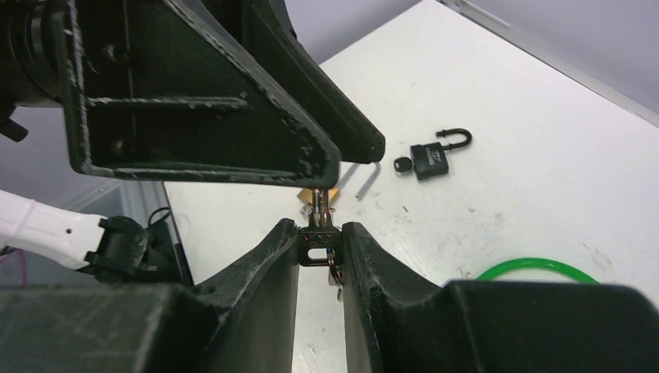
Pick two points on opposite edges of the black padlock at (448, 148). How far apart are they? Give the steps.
Actual size ≈ 11.6 cm
Edge pixels: (407, 171), (472, 136)
Apparent size = √((472 − 407)² + (171 − 136)²) = 74 px
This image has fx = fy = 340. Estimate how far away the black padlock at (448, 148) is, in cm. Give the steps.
Distance from the camera = focal length × actual size / apparent size = 340 × 11.6 / 74 = 53.3 cm
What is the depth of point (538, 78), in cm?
56.6
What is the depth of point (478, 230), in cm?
46.7
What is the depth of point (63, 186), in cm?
69.1
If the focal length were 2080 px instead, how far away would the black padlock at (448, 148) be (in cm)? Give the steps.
Distance from the camera = focal length × actual size / apparent size = 2080 × 11.6 / 74 = 326.1 cm
